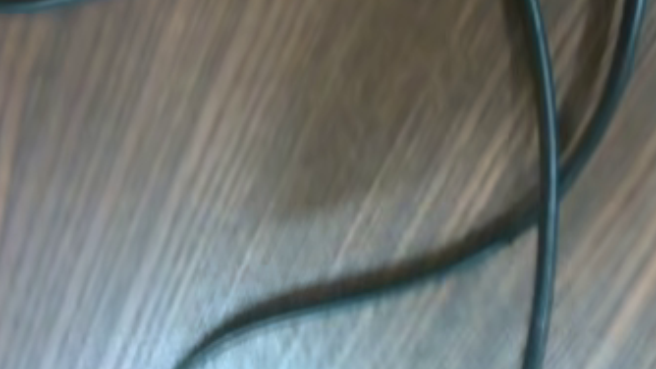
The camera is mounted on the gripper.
In this image, is the spot at pixel (431, 305) over 6 cm away from the camera? Format: JSON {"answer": true}
How far from the camera would you say the spot at pixel (572, 148) is in cm? Format: JSON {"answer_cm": 11.3}
distance from camera to the spot at pixel (468, 142) in cm? Format: JSON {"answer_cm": 11.8}
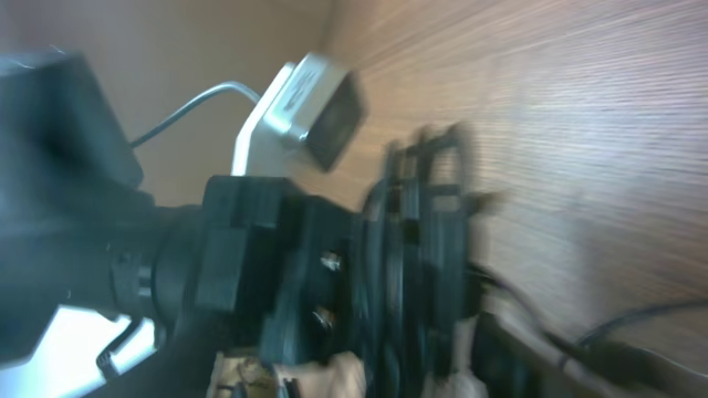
In this image, is the spot at pixel (258, 276) over 5.9 cm away from the camera? Format: JSON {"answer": true}
How far from the camera would you say the spot at pixel (33, 321) is in cm? Format: JSON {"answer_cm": 16.6}
distance from camera to the spot at pixel (71, 283) in cm? Format: JSON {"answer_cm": 15.4}
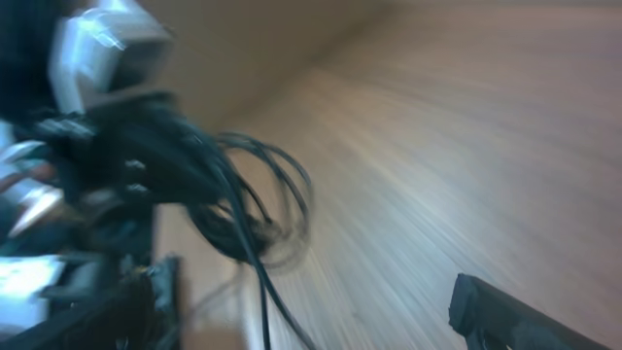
In this image, is the spot at pixel (574, 162) over 20 cm away from the camera? Format: JSON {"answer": true}
How far from the camera would you say the spot at pixel (296, 219) is in cm? Format: JSON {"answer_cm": 45.7}
distance from camera to the spot at pixel (276, 145) in cm? Format: JSON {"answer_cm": 62.5}
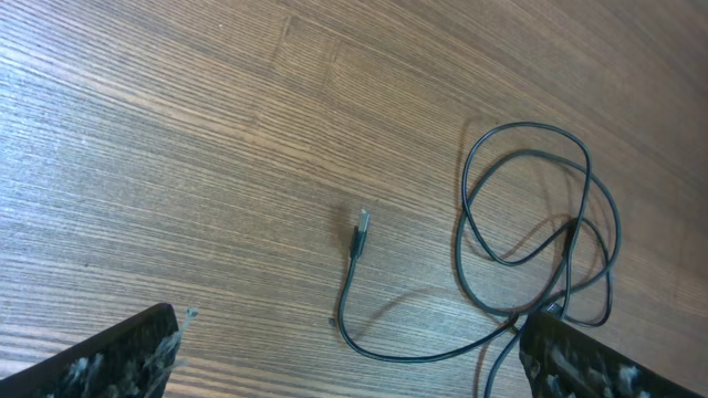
In this image, is the spot at pixel (513, 122) over 20 cm away from the camera? Format: JSON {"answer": true}
How far from the camera would you say the spot at pixel (470, 374) is in cm? Format: JSON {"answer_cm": 27.5}
distance from camera to the spot at pixel (149, 330) in cm? Format: JSON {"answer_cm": 8.2}
